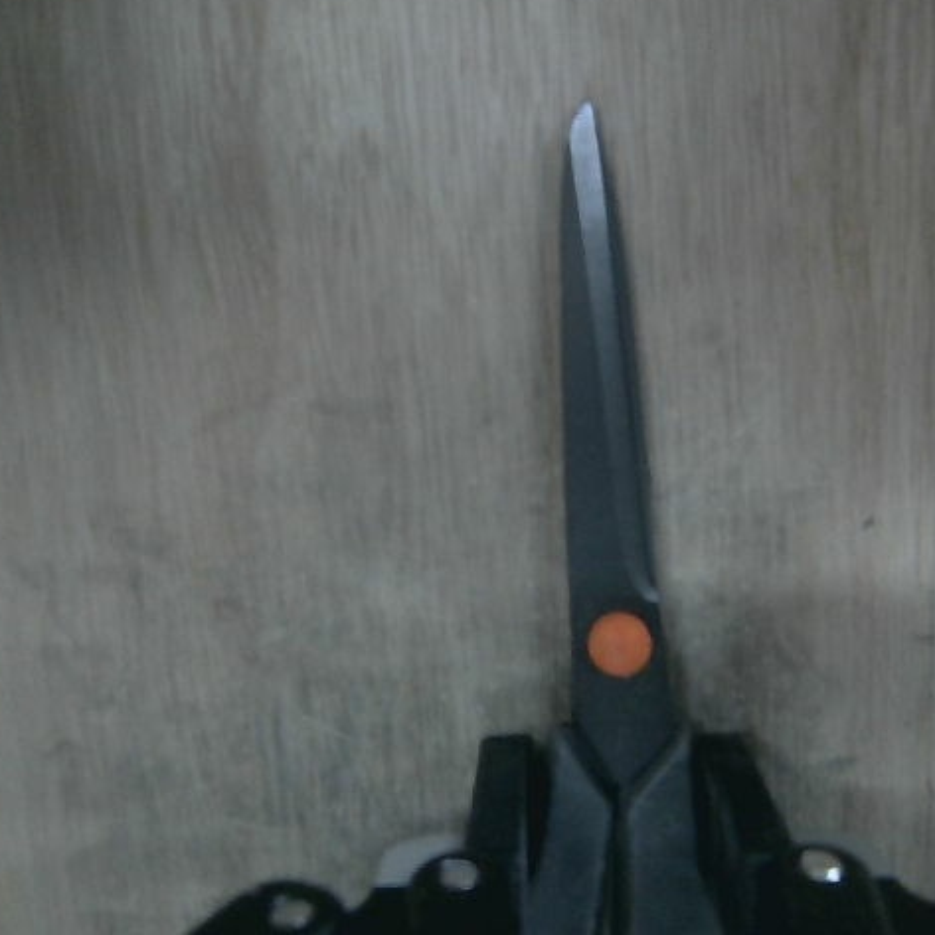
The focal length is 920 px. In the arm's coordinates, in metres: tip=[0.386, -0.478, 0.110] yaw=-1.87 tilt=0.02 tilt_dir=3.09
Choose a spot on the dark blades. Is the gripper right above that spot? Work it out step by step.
Dark blades: at (601, 479)
Going straight down, the gripper lands at: (611, 794)
Offset right in the picture ≈ -0.001 m
Offset up in the picture ≈ 0.057 m
Picture right, in the arm's axes = (cos(yaw), sin(yaw)) = (cos(-1.87), sin(-1.87)) = (-0.295, -0.956)
Picture up, in the arm's axes = (-sin(yaw), cos(yaw)) = (0.956, -0.295)
Move = offset right × picture right + offset up × picture up = -0.001 × (-0.295, -0.956) + 0.057 × (0.956, -0.295) = (0.055, -0.016) m
Target = tip + move = (0.386, -0.478) + (0.055, -0.016) = (0.441, -0.494) m
Distance to move = √(0.055² + (-0.016)²) = 0.057 m
Lined up (within 0.02 m)? 0.057 ≥ 0.02, so no
